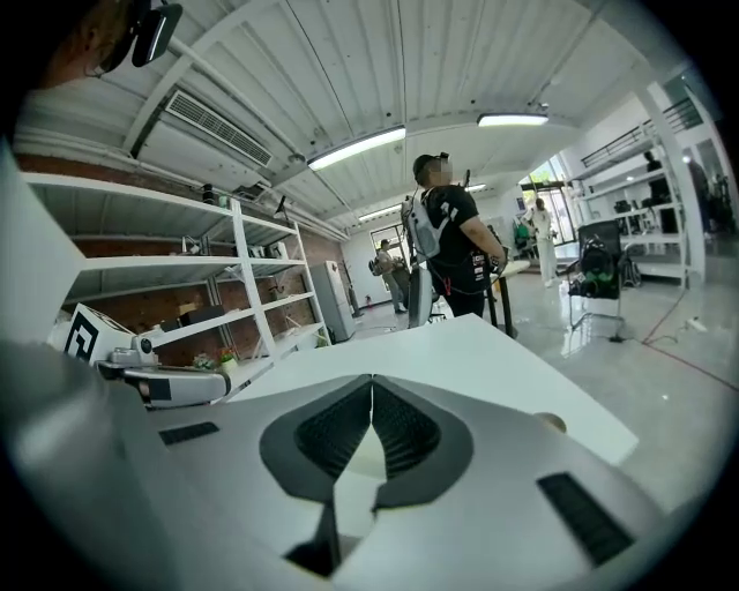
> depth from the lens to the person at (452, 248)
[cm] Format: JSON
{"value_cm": 92.7}
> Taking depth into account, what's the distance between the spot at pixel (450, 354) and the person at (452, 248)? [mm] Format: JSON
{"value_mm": 717}
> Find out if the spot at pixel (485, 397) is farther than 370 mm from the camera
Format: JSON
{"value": false}
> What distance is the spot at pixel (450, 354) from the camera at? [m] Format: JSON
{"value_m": 0.396}
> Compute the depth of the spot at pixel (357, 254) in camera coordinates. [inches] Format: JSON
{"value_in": 209.3}
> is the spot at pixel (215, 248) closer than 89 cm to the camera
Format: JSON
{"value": false}
